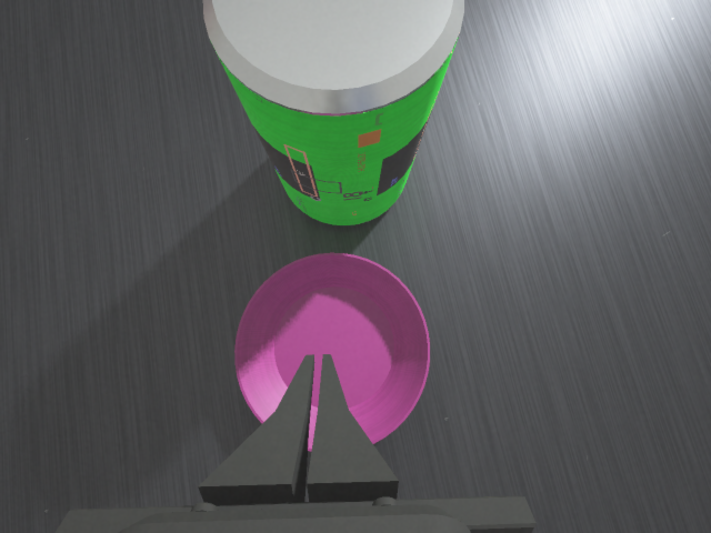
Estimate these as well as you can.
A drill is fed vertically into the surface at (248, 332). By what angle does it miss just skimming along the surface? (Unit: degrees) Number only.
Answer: 45
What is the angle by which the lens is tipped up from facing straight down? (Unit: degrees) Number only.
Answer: 10
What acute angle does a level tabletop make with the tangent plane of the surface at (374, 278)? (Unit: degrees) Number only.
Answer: 44
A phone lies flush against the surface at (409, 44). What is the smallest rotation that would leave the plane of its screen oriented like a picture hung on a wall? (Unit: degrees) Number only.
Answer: 90
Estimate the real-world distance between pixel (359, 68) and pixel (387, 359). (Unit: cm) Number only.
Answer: 13.7
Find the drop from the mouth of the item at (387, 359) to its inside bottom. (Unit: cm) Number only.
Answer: 1.4
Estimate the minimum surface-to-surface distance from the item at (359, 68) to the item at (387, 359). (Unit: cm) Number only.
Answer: 1.8
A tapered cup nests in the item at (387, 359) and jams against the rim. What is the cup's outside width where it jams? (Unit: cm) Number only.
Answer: 9.3
